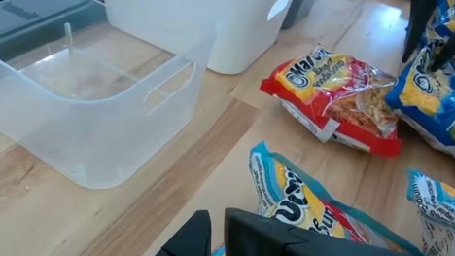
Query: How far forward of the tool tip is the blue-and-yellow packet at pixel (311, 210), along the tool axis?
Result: 1.5 inches
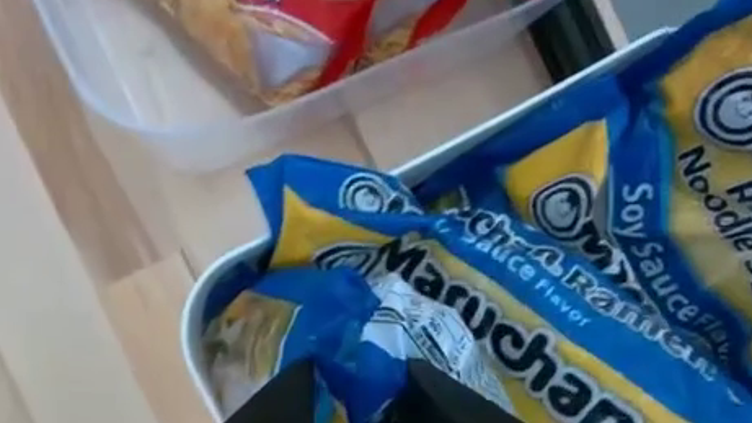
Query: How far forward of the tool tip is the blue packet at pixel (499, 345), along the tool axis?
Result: 0.9 inches
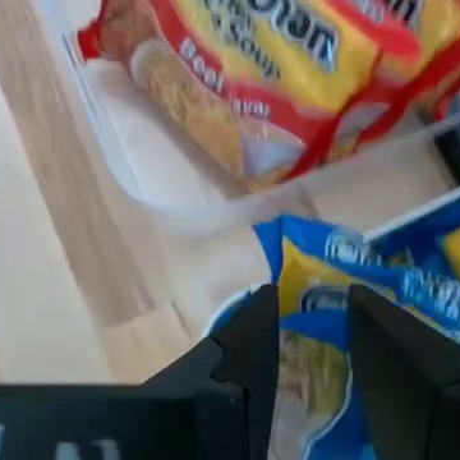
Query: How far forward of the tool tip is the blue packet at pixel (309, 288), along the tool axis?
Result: 0.9 inches
